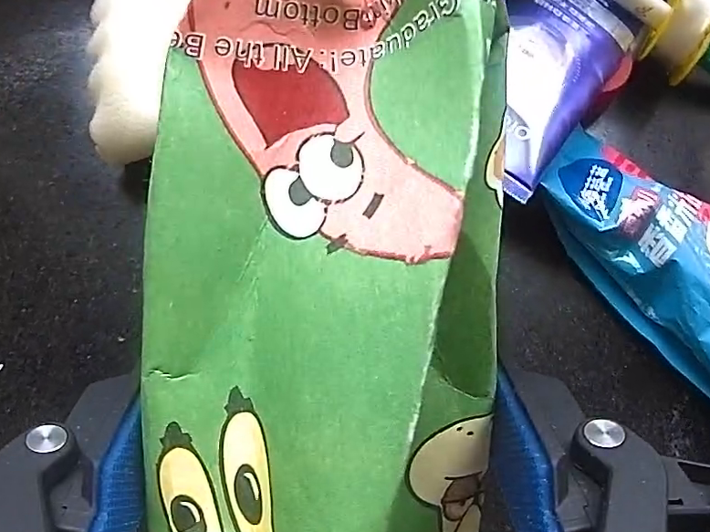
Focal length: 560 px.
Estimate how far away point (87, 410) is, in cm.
8.6
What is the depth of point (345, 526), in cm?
6.3
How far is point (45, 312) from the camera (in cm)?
16.4
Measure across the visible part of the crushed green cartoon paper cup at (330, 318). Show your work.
True size ≈ 5.6 cm
Endpoints: (144, 312), (493, 325)
Size in pixels = √((493 − 144)² + (325 − 312)²) = 349 px
